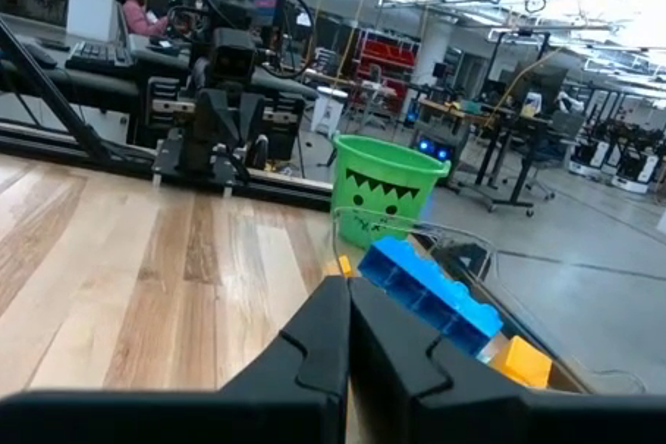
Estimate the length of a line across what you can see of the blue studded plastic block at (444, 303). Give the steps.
Actual size ≈ 12.7 cm
Endpoints: (370, 247), (491, 338)
Apparent size = sqrt((491 - 370)^2 + (338 - 247)^2) = 151 px
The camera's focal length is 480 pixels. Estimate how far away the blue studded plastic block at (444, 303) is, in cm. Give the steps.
Distance = focal length * actual size / apparent size = 480 * 12.7 / 151 = 40.4 cm
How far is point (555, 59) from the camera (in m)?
5.589
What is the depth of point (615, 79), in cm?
565.9
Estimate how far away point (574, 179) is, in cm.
608.3
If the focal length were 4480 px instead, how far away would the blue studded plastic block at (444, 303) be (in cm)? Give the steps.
Distance = focal length * actual size / apparent size = 4480 * 12.7 / 151 = 376.8 cm
